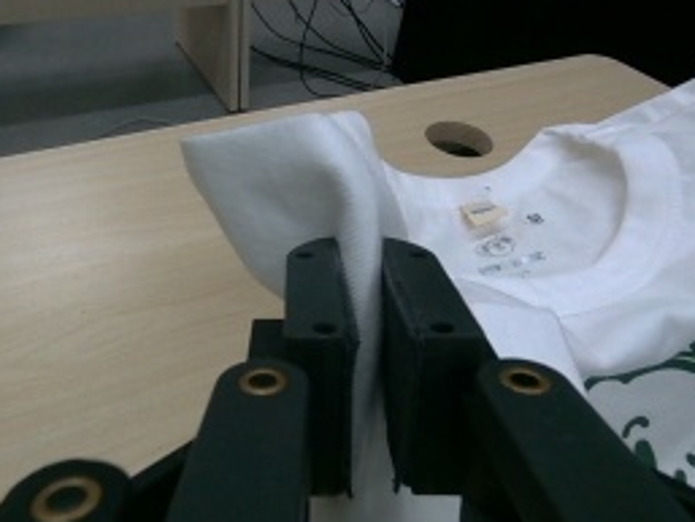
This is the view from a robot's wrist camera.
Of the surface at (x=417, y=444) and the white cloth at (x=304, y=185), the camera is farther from the white cloth at (x=304, y=185).
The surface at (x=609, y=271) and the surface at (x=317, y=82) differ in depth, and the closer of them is the surface at (x=609, y=271).
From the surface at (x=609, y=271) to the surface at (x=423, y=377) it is 154 millimeters.
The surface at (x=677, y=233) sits 219 millimeters from the camera.
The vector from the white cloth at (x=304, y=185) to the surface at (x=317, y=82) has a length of 1674 millimeters.
